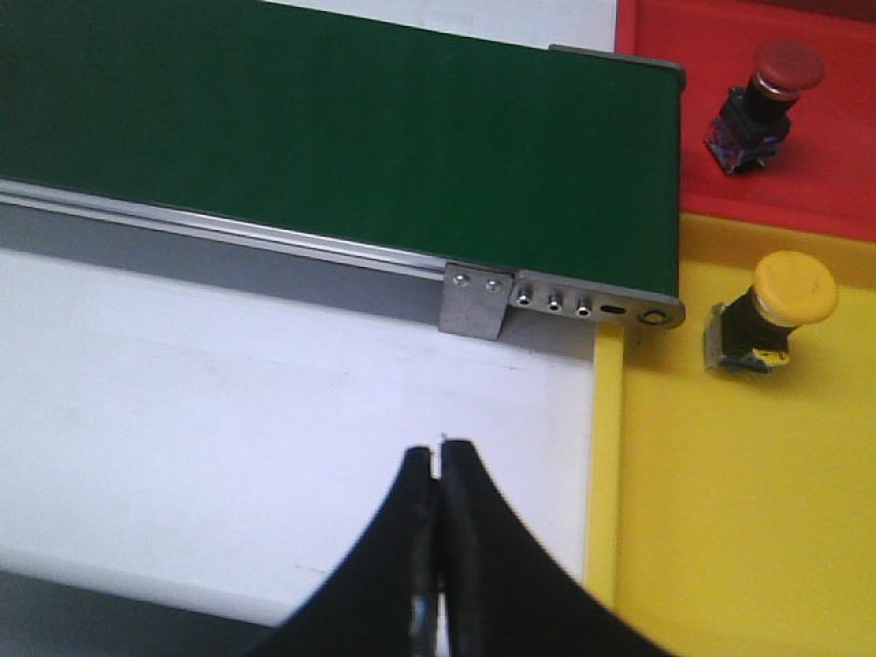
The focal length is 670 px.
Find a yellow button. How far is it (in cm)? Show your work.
Position in the image: (795, 288)
Edge pixels: (758, 294), (834, 279)
Apparent size = √((834 − 758)² + (294 − 279)²) = 77 px
Real size ≈ 3.7 cm
Distance from the camera = focal length × real size ÷ apparent size = 670 × 3.7 ÷ 77 = 32.2 cm
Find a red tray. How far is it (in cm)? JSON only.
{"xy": [816, 188], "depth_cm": 43.6}
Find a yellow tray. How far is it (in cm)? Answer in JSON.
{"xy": [731, 533], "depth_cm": 33.1}
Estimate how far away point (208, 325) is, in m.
0.371
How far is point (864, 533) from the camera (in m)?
0.334
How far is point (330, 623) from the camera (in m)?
0.066
